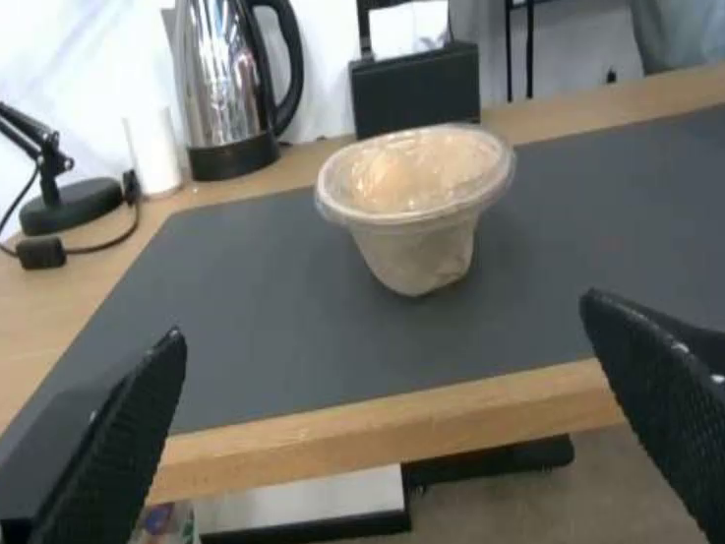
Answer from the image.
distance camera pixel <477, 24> 119.1 in
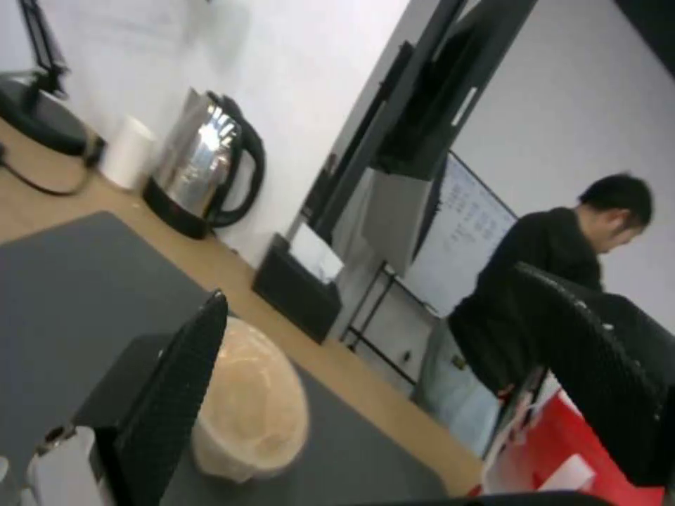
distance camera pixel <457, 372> 54.4 in
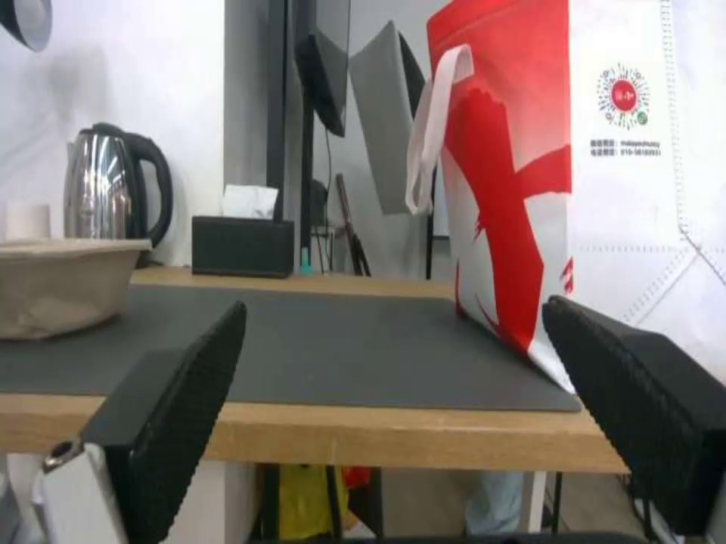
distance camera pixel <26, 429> 9.4 in
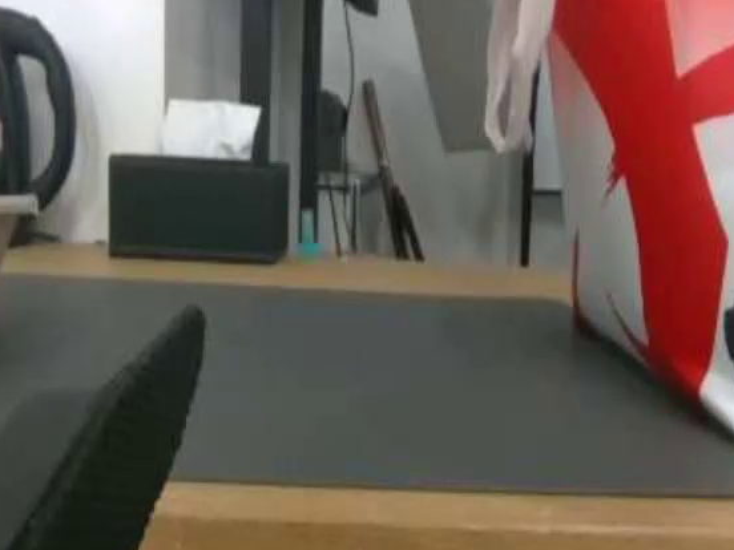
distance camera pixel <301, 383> 15.4 in
